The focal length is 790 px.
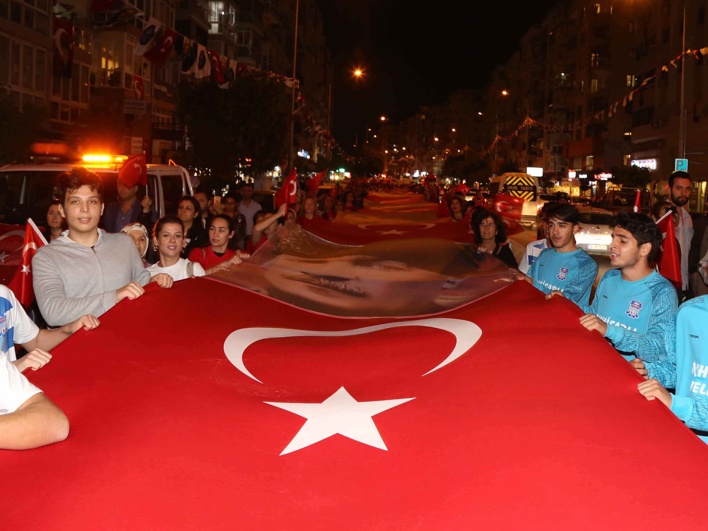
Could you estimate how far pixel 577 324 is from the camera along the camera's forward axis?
465 cm

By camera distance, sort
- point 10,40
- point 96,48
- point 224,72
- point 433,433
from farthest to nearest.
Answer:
point 96,48
point 10,40
point 224,72
point 433,433

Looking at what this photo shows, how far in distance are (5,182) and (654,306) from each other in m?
8.87

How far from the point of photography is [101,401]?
12.5ft

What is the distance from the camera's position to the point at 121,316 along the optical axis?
483 centimetres

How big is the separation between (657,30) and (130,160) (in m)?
53.5

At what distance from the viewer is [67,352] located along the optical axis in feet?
13.9

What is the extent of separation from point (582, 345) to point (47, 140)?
112 feet

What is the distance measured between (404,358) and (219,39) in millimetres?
62900

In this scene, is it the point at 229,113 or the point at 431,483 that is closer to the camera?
the point at 431,483

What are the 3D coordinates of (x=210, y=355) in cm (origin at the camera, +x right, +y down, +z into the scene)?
(-83, 52, 463)

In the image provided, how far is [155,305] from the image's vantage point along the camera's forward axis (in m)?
5.18

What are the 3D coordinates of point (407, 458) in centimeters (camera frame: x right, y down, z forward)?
(23, 82, 335)

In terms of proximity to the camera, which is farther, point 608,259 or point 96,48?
point 96,48

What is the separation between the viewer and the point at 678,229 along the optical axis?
9702 mm

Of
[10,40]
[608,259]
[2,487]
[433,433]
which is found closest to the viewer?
[2,487]

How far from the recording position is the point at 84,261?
5.14 m

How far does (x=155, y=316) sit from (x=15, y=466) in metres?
2.01

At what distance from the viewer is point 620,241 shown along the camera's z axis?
4940mm

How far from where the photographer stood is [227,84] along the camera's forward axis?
23.5m

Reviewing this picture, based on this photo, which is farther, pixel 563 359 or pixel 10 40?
pixel 10 40

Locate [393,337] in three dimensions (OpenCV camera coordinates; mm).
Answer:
(249, 451, 4912)

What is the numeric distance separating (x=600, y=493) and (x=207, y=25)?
58.5 m
